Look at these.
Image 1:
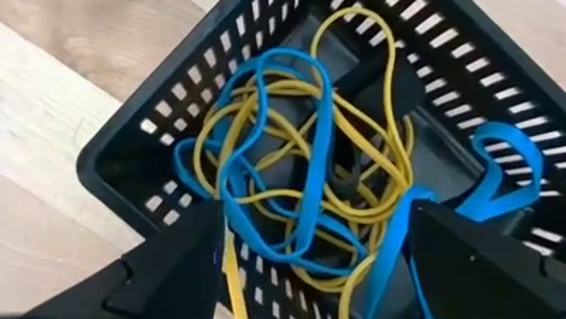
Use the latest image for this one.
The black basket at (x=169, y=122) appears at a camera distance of 14.5 cm.
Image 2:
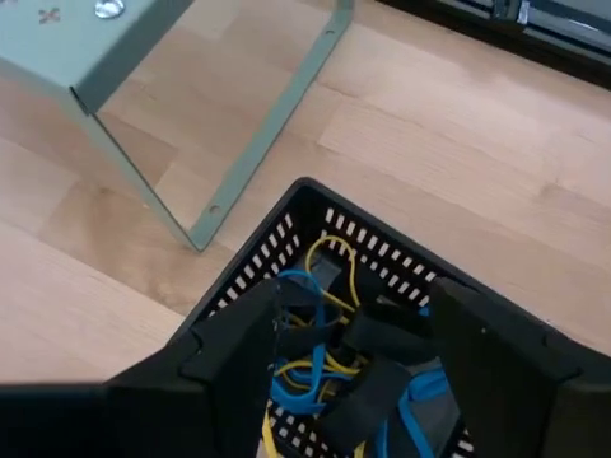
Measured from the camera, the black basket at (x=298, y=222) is 23.1 cm away.
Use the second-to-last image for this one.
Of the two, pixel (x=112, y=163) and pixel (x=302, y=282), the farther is pixel (x=302, y=282).
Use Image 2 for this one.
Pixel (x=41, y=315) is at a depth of 24.4 cm.
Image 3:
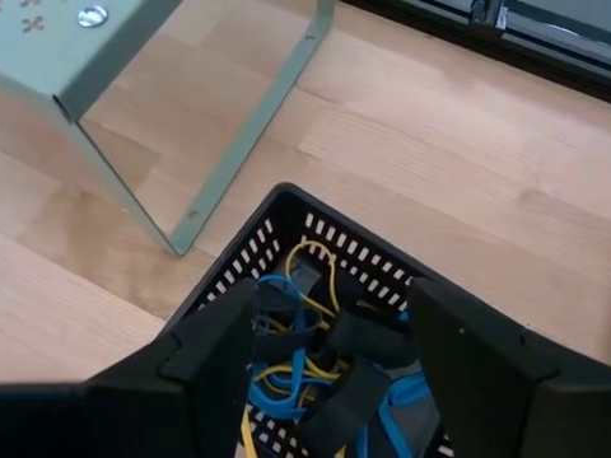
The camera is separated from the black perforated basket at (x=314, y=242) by 23.6 cm.
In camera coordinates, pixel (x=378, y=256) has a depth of 21.3 cm.
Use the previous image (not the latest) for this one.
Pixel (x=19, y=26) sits 12.3 cm from the camera.
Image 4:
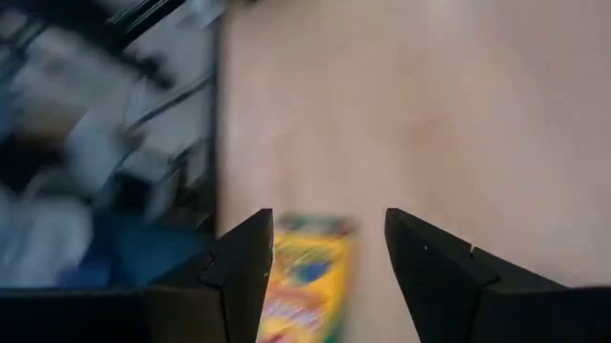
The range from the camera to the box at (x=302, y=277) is 23.3 cm.
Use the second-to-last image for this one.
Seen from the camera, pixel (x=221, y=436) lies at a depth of 7.4 cm.
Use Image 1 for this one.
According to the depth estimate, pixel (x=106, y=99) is 17.2 cm from the camera.
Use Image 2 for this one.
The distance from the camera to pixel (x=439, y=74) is 31.1 cm.
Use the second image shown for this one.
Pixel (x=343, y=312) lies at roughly 22.9 cm from the camera.
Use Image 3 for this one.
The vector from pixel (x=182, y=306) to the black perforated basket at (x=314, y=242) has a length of 8.2 cm.
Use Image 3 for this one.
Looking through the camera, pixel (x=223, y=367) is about 7.3 cm away.
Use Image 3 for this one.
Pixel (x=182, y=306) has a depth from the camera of 19.0 cm.
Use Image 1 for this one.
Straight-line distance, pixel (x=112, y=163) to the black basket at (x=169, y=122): 2.6 cm.
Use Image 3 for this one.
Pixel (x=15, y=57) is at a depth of 11.7 cm.
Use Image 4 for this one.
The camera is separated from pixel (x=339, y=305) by 21.9 cm.
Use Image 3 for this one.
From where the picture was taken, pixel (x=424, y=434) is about 22.1 cm away.
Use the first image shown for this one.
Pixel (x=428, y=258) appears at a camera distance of 9.8 cm.
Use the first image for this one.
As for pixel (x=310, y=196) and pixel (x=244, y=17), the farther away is pixel (x=310, y=196).
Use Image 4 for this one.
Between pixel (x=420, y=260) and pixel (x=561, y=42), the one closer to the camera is pixel (x=420, y=260).
